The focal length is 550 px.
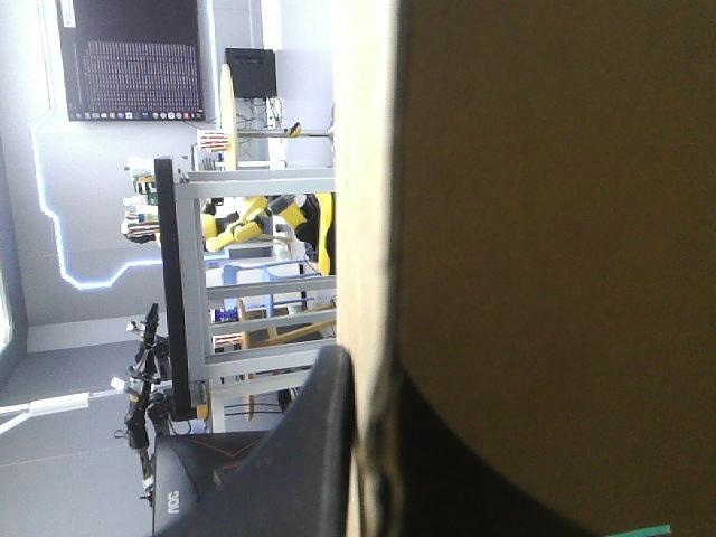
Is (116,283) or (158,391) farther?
(116,283)

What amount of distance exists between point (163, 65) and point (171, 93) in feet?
0.800

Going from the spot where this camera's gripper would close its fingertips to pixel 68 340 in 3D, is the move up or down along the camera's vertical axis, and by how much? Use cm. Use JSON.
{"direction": "down", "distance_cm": 85.9}

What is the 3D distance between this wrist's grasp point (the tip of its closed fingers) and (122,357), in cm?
517.3

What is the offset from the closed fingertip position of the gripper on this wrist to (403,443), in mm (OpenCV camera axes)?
(5, -3, -41)

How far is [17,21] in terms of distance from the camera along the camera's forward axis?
4.553 meters

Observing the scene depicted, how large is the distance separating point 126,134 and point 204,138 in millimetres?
1469

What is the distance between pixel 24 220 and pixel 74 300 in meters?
0.805

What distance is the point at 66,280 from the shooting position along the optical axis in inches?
195.54

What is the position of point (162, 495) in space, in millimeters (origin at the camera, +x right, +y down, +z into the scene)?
(-714, 951, 2090)

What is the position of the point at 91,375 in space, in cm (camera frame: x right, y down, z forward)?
(-214.1, 109.5, 455.4)

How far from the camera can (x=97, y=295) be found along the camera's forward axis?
5.047m

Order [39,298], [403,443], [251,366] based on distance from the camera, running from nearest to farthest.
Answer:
[403,443]
[251,366]
[39,298]

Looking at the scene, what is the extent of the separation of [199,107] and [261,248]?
1.662 metres

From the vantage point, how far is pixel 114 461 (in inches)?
145.05

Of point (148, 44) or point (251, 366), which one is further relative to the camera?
point (148, 44)

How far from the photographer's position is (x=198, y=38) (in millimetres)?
4965

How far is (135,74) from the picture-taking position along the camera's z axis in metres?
4.891

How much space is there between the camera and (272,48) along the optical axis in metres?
4.472

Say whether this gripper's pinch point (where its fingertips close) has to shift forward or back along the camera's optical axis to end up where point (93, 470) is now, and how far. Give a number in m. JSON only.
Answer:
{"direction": "forward", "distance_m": 3.494}

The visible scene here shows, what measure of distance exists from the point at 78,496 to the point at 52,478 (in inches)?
11.09

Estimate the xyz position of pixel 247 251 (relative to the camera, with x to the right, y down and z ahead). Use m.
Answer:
(-0.807, 0.075, 4.206)

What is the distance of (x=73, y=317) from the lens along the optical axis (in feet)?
16.540

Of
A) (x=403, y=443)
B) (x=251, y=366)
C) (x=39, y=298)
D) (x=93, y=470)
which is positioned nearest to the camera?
(x=403, y=443)

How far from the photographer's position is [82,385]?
4.438 m

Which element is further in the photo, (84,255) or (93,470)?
(84,255)

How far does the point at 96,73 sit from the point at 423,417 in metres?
5.431
